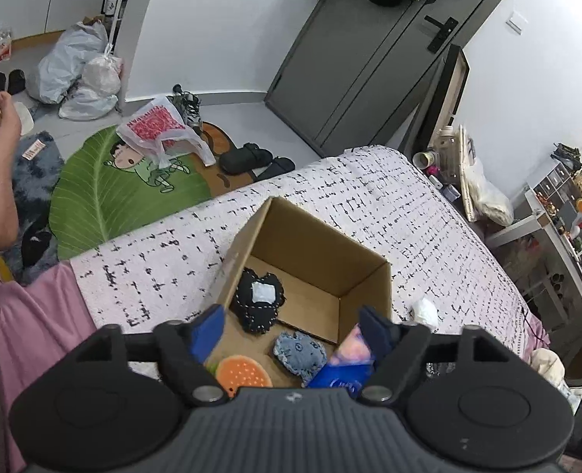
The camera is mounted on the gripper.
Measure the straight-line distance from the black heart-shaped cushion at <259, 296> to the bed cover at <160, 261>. 4.3 inches.
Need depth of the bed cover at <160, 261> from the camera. 10.9 inches.
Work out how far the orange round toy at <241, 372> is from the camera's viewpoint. 8.8 inches.
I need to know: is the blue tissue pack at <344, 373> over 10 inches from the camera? No.
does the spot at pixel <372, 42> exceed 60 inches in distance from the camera No.
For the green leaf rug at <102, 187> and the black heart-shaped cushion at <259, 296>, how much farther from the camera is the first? 19.4 inches.
